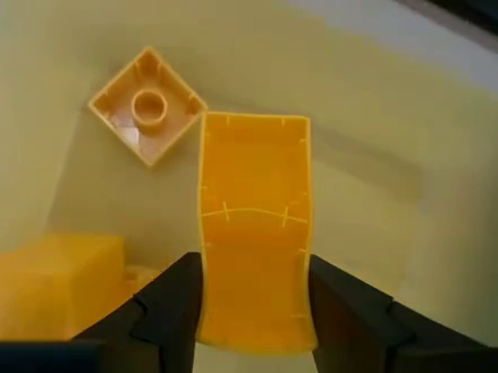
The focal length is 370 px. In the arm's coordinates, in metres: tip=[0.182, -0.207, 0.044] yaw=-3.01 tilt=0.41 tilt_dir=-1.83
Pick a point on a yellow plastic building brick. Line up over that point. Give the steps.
Yellow plastic building brick: at (146, 106)
Going straight down, the gripper lands at: (251, 268)
Offset right in the picture ≈ -0.032 m
Offset up in the picture ≈ 0.058 m
Picture right, in the arm's axes = (cos(yaw), sin(yaw)) = (cos(-3.01), sin(-3.01)) = (-0.991, -0.131)
Picture up, in the arm's axes = (-sin(yaw), cos(yaw)) = (0.131, -0.991)
Move = offset right × picture right + offset up × picture up = -0.032 × (-0.991, -0.131) + 0.058 × (0.131, -0.991) = (0.039, -0.053) m
New position = tip + move = (0.182, -0.207) + (0.039, -0.053) = (0.221, -0.260) m
Distance to move = √(0.039² + (-0.053)²) = 0.066 m
Already lined up (within 0.02 m)? 0.066 ≥ 0.02, so no
